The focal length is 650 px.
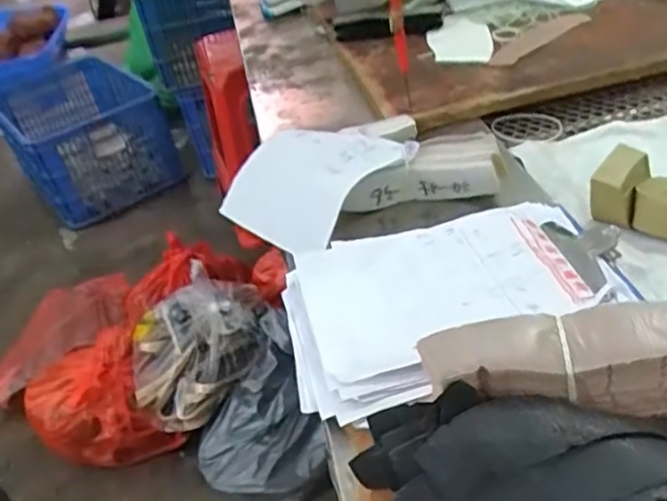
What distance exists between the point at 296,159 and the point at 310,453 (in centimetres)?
74.4

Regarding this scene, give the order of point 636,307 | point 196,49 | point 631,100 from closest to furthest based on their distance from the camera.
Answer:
1. point 636,307
2. point 631,100
3. point 196,49

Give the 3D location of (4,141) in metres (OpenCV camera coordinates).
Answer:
(-1.240, -0.413, 2.563)

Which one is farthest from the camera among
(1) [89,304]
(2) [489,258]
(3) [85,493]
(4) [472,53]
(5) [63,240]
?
(5) [63,240]

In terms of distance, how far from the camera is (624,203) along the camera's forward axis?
1.721ft

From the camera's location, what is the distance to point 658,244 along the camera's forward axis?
1.669 ft

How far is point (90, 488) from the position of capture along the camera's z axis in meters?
1.276

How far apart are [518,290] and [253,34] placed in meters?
0.772

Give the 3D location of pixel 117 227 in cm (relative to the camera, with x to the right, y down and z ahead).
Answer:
(-65.9, -7.0, 205.4)

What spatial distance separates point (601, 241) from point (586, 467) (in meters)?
0.211

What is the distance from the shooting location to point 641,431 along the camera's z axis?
0.312 meters

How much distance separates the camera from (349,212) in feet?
1.902

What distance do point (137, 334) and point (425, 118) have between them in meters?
0.843

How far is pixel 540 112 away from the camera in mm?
712

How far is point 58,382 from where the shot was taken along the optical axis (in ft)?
4.290

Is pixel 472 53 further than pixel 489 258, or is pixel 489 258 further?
pixel 472 53

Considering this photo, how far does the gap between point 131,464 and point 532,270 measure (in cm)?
109.3

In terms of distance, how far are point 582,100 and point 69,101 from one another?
2118 millimetres

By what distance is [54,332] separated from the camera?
1548mm

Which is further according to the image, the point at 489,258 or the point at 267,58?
the point at 267,58

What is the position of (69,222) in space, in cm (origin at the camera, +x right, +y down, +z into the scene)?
(-84.5, -9.0, 215.8)

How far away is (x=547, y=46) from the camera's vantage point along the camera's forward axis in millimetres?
774
